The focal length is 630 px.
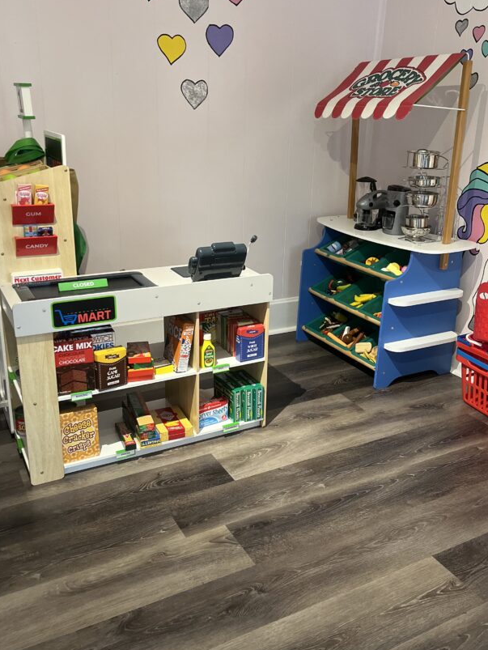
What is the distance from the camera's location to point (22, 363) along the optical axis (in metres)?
2.37

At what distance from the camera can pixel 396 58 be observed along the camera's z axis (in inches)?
150

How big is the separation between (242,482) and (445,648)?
102 centimetres

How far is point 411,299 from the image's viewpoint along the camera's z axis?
327cm

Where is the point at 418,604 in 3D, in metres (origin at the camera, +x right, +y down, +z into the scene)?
(0.56, 0.89, 1.98)

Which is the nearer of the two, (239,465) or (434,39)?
(239,465)

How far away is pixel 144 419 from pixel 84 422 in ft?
0.90

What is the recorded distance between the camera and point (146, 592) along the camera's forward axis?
202cm

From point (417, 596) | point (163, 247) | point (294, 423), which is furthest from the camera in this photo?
point (163, 247)

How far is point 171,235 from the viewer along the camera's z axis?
370 centimetres

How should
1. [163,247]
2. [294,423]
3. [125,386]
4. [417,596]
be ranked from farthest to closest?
[163,247] → [294,423] → [125,386] → [417,596]

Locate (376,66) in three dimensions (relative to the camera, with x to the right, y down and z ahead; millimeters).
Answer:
(775, -1506, 3614)

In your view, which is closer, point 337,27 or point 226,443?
point 226,443

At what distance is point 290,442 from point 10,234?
1516mm

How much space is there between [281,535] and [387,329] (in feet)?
4.72

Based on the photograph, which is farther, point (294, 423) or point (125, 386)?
point (294, 423)

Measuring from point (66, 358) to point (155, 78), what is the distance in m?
1.72

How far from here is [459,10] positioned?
3373 millimetres

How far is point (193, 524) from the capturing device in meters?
2.34

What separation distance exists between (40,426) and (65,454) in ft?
0.62

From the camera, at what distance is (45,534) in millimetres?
2268

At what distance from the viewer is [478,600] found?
2.00m

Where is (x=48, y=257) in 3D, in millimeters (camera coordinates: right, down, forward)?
(-841, -293, 2730)
